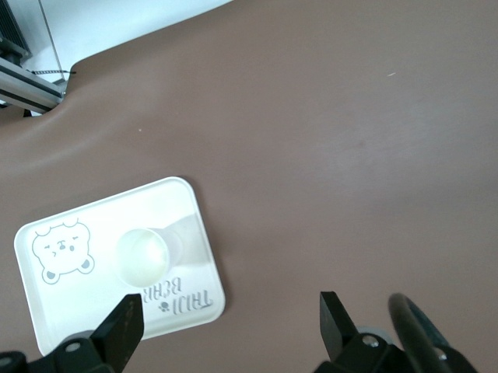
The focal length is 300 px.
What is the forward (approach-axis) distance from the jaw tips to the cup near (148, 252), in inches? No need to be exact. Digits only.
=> 11
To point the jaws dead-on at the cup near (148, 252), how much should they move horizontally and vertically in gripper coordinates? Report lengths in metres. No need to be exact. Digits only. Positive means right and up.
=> (-0.14, -0.07)
